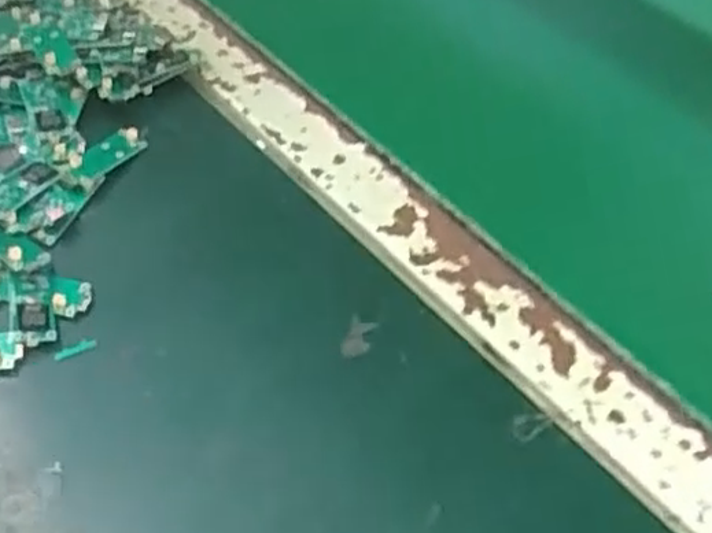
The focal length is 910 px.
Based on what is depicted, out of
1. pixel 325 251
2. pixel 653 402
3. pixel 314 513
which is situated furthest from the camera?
pixel 325 251

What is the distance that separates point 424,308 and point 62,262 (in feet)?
0.57

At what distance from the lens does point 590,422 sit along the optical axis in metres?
0.40

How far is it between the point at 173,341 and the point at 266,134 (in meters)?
0.14

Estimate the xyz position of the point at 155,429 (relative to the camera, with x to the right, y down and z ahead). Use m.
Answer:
(-0.084, 0.068, 0.387)

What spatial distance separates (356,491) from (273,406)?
0.05 metres

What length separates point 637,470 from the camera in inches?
15.24

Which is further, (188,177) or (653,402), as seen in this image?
(188,177)

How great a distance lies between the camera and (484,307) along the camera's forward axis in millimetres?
430

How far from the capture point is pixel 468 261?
1.476 ft

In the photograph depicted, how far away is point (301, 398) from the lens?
1.306 ft

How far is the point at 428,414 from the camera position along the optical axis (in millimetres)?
396

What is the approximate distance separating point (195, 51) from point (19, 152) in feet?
0.40

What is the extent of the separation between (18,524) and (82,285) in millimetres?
110

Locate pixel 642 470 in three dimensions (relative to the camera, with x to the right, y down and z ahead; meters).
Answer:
(0.115, 0.082, 0.387)

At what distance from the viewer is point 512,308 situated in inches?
16.95

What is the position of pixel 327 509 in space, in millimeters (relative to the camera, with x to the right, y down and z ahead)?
(-12, 94, 367)

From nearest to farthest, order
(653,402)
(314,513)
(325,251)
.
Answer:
(314,513) < (653,402) < (325,251)

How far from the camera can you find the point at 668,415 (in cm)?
40.2

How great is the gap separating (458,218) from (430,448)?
5.28 inches

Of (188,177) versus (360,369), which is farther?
(188,177)

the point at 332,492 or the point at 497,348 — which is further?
the point at 497,348

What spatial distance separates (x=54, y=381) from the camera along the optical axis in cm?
39.8
